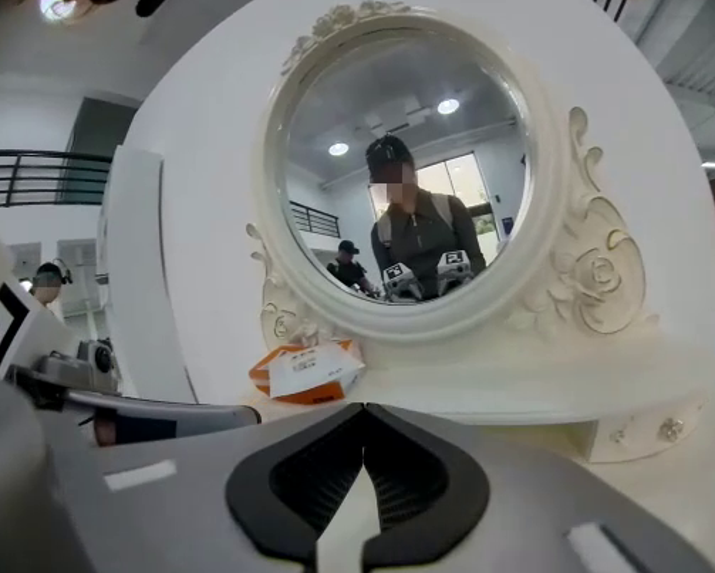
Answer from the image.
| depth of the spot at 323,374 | 9.4 inches |
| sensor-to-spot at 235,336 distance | 20.6 inches |
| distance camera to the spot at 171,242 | 28.7 inches |
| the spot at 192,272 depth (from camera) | 24.8 inches |
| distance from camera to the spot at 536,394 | 6.2 inches |
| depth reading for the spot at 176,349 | 31.1 inches |
